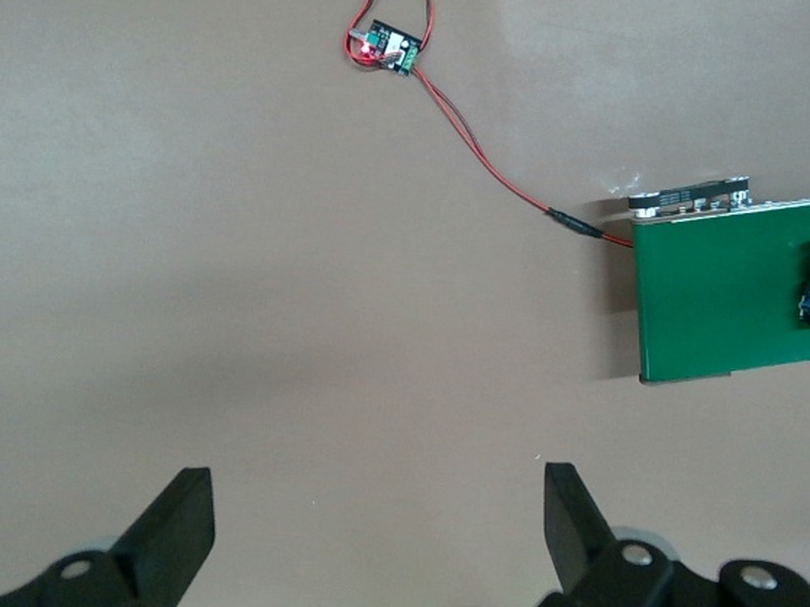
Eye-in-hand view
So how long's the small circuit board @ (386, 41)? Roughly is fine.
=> ~2 inches
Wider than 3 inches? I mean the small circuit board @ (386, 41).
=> no
